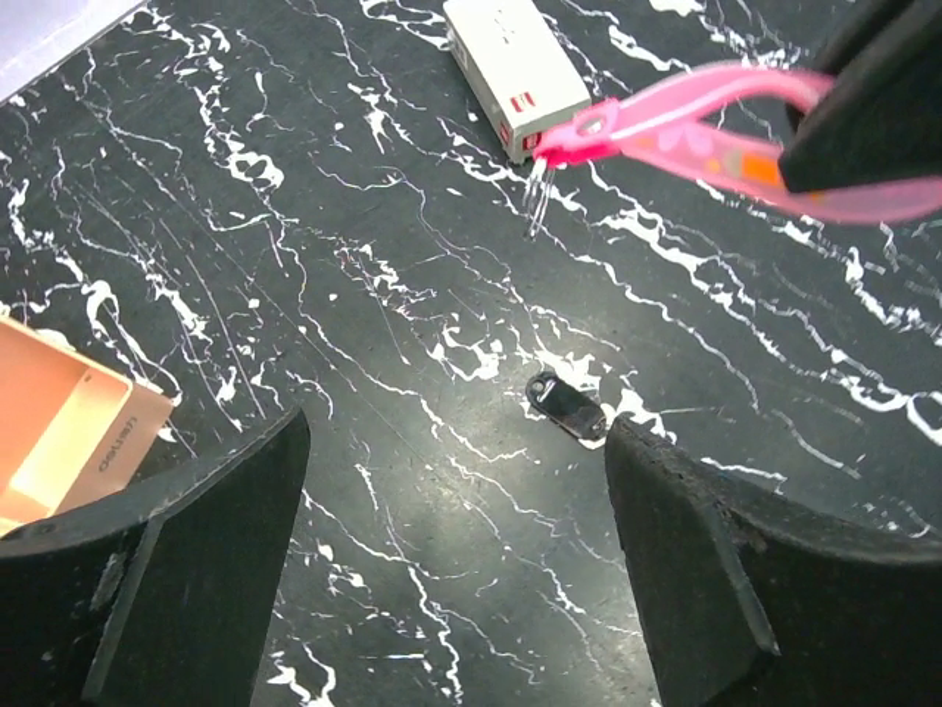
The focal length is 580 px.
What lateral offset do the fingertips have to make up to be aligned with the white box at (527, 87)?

Something like 4.0 cm to the right.

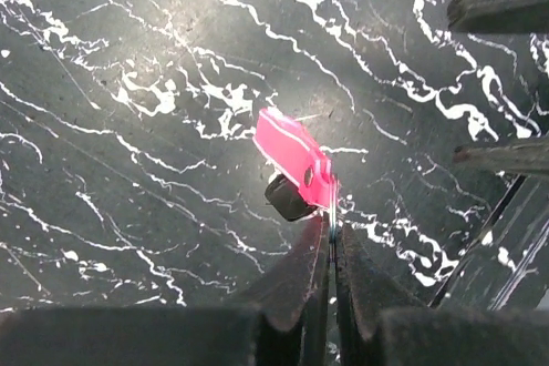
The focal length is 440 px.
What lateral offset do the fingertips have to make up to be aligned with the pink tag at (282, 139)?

Something like 2.0 cm to the left.

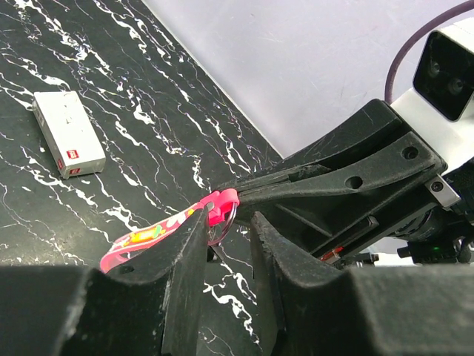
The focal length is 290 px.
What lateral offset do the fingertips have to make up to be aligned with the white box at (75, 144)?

Something like 20.4 cm to the left.

